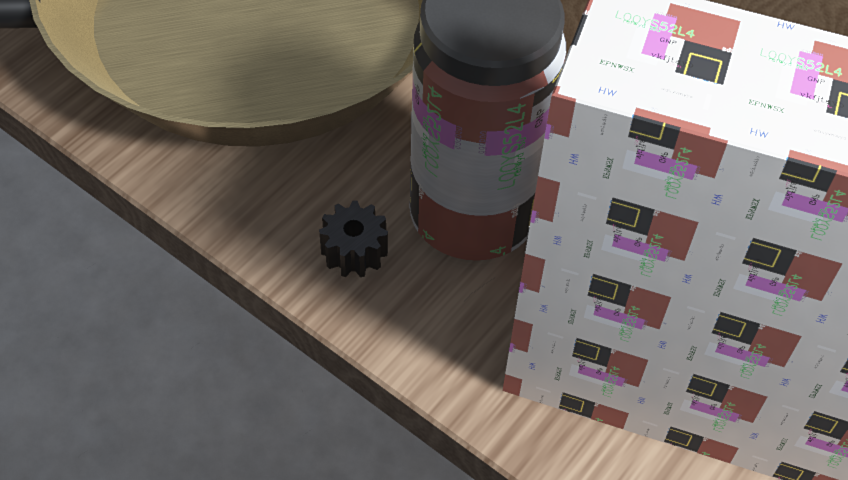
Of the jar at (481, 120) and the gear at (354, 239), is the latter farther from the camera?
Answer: yes
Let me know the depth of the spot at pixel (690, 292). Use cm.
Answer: About 46.1 cm.
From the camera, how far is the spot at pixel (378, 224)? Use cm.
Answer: Its depth is about 60.4 cm.
